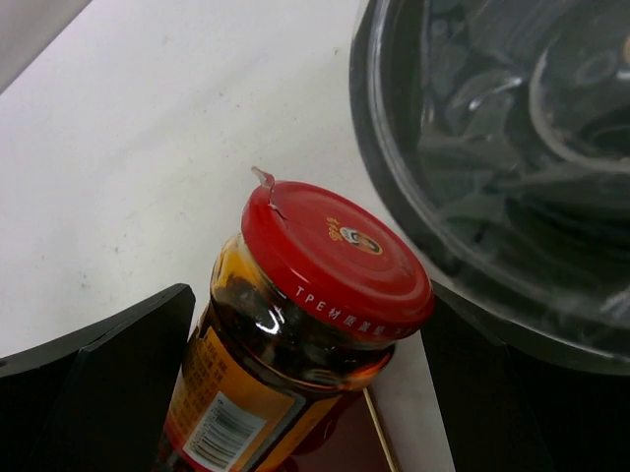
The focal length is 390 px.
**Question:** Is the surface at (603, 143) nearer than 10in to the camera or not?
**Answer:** yes

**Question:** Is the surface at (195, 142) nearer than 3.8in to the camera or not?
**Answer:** no

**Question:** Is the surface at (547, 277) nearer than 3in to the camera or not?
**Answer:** no

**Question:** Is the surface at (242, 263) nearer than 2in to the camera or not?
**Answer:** no

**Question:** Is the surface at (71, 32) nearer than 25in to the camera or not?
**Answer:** yes

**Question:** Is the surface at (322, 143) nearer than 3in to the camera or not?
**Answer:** no

